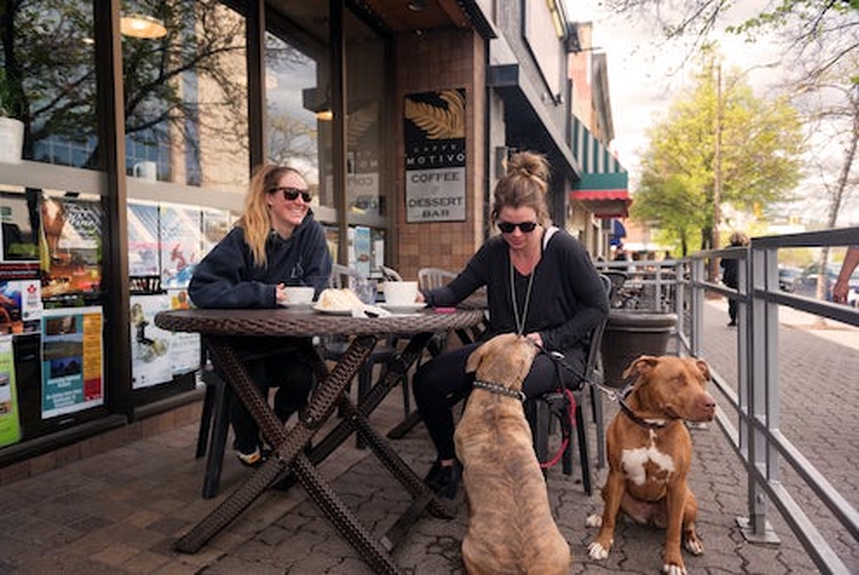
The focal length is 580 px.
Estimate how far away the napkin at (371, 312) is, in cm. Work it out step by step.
Opposite edges: (351, 312), (390, 313)
Real span ~ 15.5 cm
Span in the image = sqrt((390 - 351)**2 + (313 - 312)**2) = 39 px
Depth = focal length * real span / span in the image = 580 * 15.5 / 39 = 230.5 cm
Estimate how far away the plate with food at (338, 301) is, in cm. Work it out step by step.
Opposite edges: (315, 303), (364, 304)
Real span ~ 20.1 cm
Span in the image = sqrt((364 - 315)**2 + (304 - 303)**2) = 49 px
Depth = focal length * real span / span in the image = 580 * 20.1 / 49 = 237.9 cm
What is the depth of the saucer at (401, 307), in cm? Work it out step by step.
Opposite edges: (376, 304), (425, 304)
Real span ~ 22.7 cm
Span in the image = 425 - 376 = 49 px
Depth = focal length * real span / span in the image = 580 * 22.7 / 49 = 268.7 cm
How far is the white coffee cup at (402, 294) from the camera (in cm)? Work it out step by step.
Opposite edges: (383, 292), (418, 292)
Real span ~ 16.7 cm
Span in the image = 418 - 383 = 35 px
Depth = focal length * real span / span in the image = 580 * 16.7 / 35 = 276.7 cm
